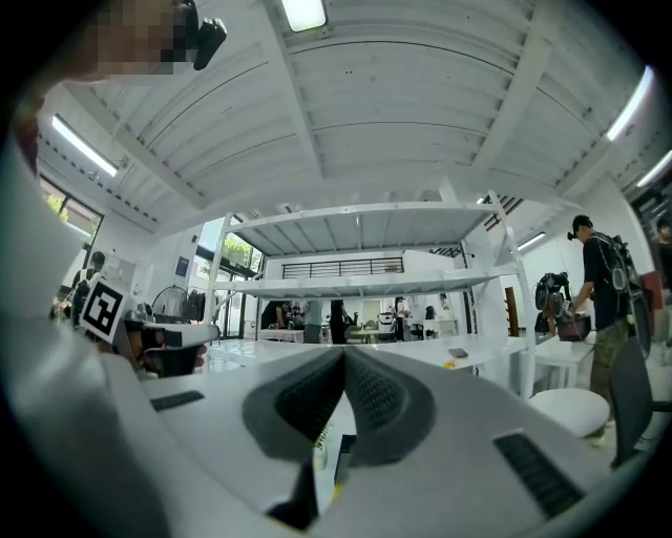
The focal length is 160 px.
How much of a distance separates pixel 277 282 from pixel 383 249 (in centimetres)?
98.4

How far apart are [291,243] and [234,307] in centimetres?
508.5

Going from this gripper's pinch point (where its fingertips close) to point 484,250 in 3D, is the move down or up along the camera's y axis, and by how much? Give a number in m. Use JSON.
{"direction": "up", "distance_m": 0.199}

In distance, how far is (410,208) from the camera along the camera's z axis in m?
0.839

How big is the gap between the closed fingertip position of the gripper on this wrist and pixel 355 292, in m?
1.174

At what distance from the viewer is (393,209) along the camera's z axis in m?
0.851

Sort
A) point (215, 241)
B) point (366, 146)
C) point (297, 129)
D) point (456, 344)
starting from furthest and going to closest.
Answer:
point (215, 241), point (366, 146), point (297, 129), point (456, 344)

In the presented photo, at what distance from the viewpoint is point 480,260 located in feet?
3.649

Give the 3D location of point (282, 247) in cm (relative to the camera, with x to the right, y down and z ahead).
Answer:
(-53.4, -17.7, 138.6)

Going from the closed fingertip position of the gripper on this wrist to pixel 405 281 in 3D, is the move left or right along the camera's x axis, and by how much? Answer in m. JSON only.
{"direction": "right", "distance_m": 0.314}

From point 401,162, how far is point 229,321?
20.137 feet

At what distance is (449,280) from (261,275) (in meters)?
1.547

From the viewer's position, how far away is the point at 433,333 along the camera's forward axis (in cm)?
354.5

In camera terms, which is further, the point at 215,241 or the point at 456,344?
the point at 215,241

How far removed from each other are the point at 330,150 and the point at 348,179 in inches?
14.65

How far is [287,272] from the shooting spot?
7.518m

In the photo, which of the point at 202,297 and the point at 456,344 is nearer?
the point at 456,344

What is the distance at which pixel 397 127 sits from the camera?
120.6cm

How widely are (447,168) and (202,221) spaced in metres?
3.612

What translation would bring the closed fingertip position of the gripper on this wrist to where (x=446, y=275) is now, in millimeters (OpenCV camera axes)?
(529, -8, 593)

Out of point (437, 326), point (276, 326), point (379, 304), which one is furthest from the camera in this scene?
point (379, 304)

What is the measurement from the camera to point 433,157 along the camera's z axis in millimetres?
1478

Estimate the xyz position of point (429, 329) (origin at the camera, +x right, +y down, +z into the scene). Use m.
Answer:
(2.209, 1.564, 3.495)

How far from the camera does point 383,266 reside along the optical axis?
7393mm

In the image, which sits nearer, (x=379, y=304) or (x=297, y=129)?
(x=297, y=129)

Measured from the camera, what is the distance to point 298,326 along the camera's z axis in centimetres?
275.6

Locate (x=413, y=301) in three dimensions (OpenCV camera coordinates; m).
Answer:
(2.478, 1.184, 5.122)
